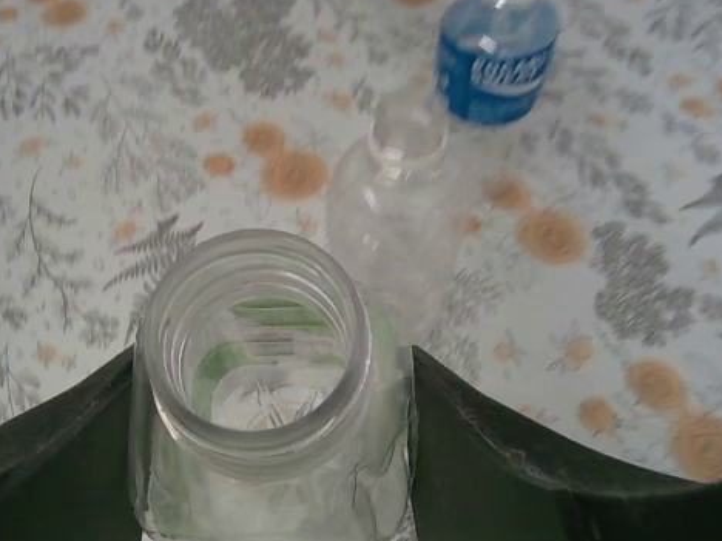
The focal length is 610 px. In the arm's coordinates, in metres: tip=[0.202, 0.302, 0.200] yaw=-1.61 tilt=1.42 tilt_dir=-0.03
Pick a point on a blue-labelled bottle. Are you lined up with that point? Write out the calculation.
Blue-labelled bottle: at (502, 30)
Where the gripper would land if it went straight down: (308, 511)
Offset right in the picture ≈ 0.103 m
Offset up in the picture ≈ 0.201 m
Picture right, in the arm's axes = (cos(yaw), sin(yaw)) = (cos(-1.61), sin(-1.61)) = (-0.039, -0.999)
Picture up, in the arm's axes = (-sin(yaw), cos(yaw)) = (0.999, -0.039)
Move = offset right · picture right + offset up · picture up = 0.103 · (-0.039, -0.999) + 0.201 · (0.999, -0.039) = (0.197, -0.111) m
Goal = tip + move = (0.202, 0.302) + (0.197, -0.111) = (0.399, 0.191) m
Length of the move = √(0.197² + (-0.111)²) = 0.226 m
Lined up (within 0.02 m)? 0.226 ≥ 0.02, so no
